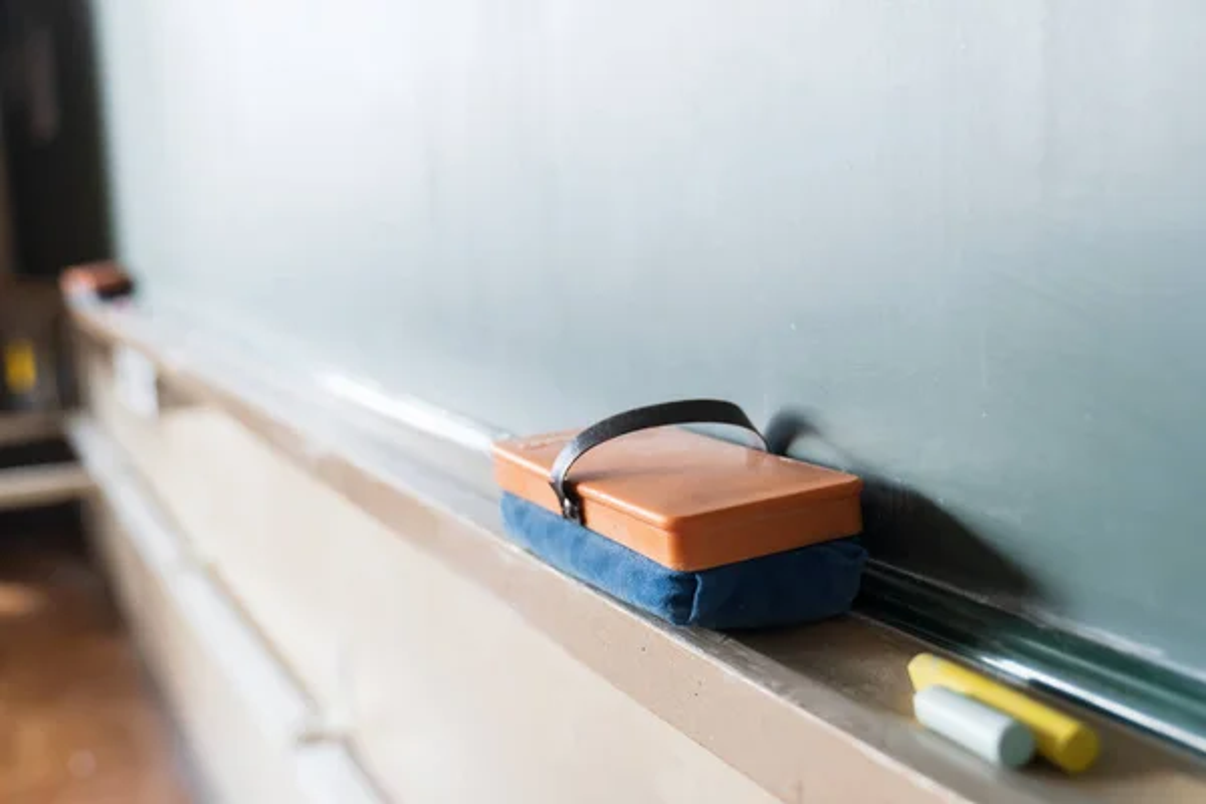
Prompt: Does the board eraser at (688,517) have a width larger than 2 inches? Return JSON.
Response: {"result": true}

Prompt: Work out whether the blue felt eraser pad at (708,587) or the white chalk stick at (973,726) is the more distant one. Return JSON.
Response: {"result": "blue felt eraser pad"}

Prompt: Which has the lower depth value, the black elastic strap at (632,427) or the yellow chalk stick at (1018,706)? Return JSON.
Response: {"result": "yellow chalk stick"}

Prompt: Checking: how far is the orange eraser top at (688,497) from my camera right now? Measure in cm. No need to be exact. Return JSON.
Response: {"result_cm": 60}

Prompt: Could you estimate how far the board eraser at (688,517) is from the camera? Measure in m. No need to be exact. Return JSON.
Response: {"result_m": 0.58}

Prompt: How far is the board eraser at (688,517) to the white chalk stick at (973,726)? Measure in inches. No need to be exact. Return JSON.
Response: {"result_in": 5}

